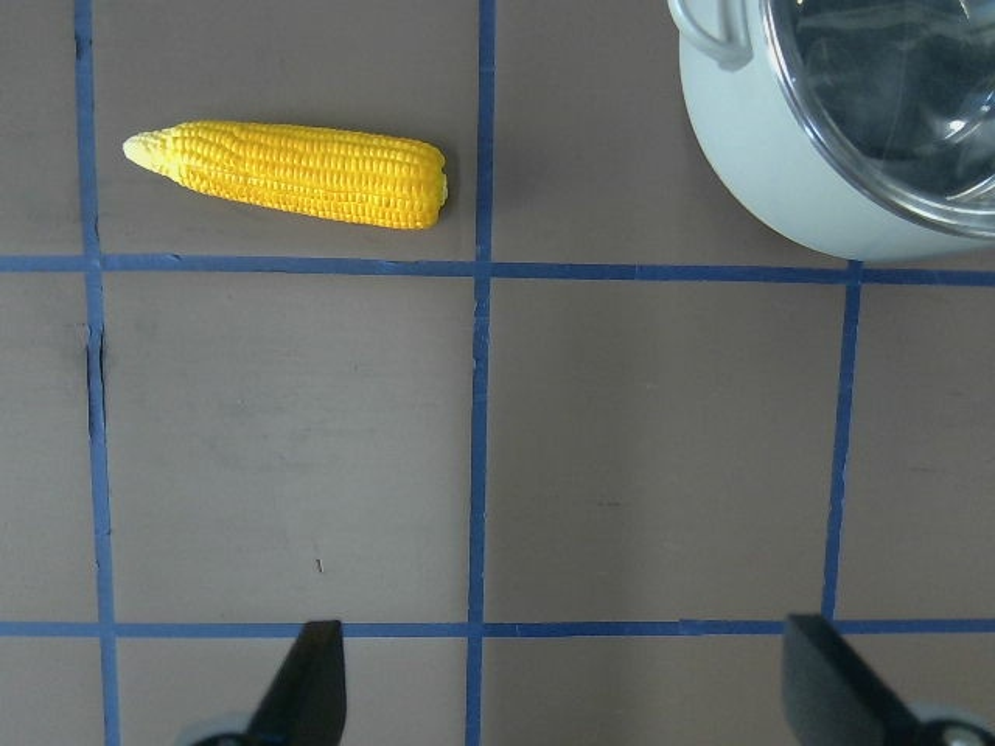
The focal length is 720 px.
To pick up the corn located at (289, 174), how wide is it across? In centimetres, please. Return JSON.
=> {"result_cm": 4.8}
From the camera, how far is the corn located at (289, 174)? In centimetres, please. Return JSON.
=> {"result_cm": 39.7}
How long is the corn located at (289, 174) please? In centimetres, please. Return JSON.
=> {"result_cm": 18.6}
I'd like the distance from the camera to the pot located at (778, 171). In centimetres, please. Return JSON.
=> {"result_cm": 36.2}
